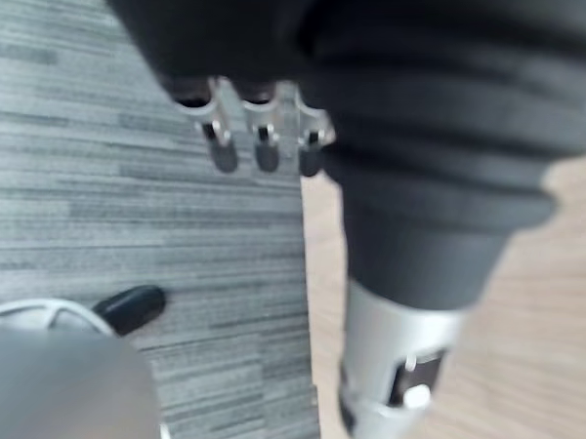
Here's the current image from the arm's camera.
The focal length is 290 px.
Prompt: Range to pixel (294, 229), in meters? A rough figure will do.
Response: 0.66 m

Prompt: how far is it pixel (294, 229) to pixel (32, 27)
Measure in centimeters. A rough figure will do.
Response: 60 cm

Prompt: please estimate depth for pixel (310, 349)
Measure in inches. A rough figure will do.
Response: 24 in

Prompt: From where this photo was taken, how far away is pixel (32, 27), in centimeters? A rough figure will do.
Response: 55 cm

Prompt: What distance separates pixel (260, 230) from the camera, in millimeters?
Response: 629 mm

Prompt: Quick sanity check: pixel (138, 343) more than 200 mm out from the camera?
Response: yes

